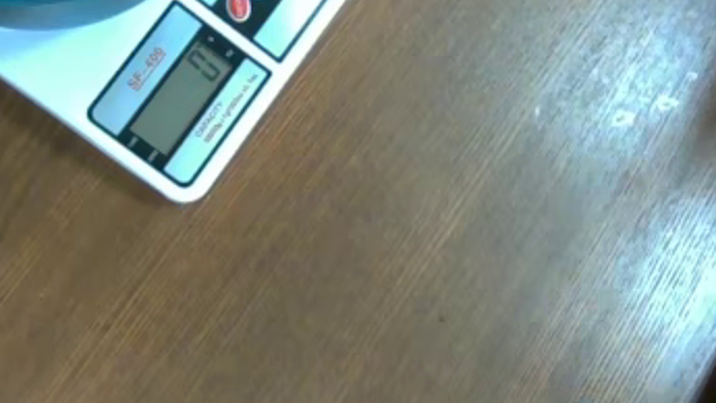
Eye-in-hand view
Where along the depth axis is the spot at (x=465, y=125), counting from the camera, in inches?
The camera is 13.6 in from the spot at (x=465, y=125).

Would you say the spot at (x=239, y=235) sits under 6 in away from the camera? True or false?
False.

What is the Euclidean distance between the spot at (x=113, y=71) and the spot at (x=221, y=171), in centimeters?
They're about 6.5 cm apart.

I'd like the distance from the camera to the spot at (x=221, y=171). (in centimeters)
Depth: 29.7 cm.

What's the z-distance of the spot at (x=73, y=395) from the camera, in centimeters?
Estimated at 27.8 cm.

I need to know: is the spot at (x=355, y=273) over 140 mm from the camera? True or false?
True.

